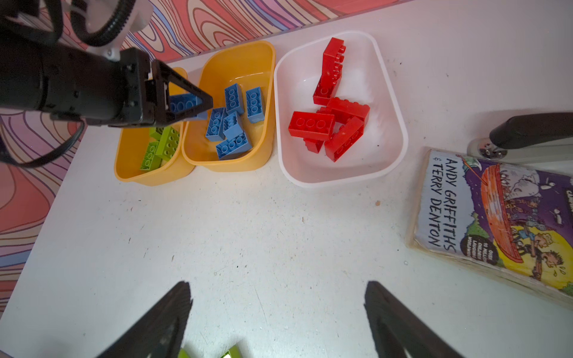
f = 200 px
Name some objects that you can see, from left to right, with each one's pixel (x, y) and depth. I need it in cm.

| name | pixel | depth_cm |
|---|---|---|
| yellow plastic bin | [132, 144] | 44.6 |
| green toy brick | [151, 161] | 43.0 |
| green toy brick | [155, 133] | 44.9 |
| green toy brick | [169, 142] | 42.8 |
| yellow plastic bin | [250, 65] | 43.3 |
| red toy brick | [315, 146] | 32.1 |
| red toy brick | [318, 126] | 29.7 |
| red toy brick | [325, 89] | 35.1 |
| red toy brick | [333, 58] | 29.4 |
| red toy brick | [343, 110] | 31.5 |
| red toy brick | [348, 134] | 29.9 |
| white plastic bin | [365, 79] | 35.2 |

